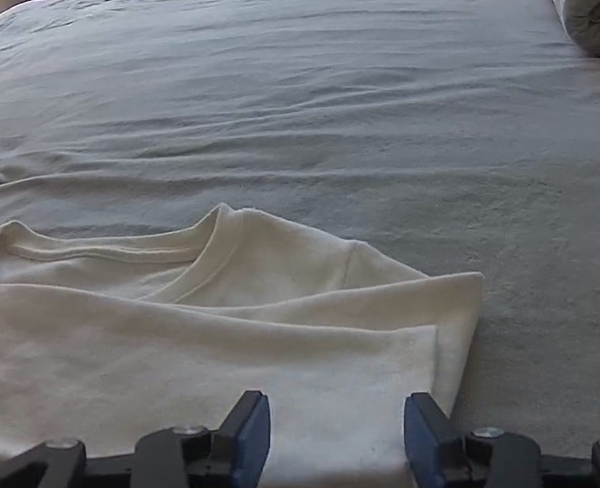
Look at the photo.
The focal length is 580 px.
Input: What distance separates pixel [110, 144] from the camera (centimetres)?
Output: 44.9 cm
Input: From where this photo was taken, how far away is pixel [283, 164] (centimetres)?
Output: 37.6 cm
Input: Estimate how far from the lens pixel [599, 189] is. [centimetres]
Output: 30.4 cm
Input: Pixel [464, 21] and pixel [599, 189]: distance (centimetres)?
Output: 47.1 cm
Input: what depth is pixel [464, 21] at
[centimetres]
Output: 69.6 cm
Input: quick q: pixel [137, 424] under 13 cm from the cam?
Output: no
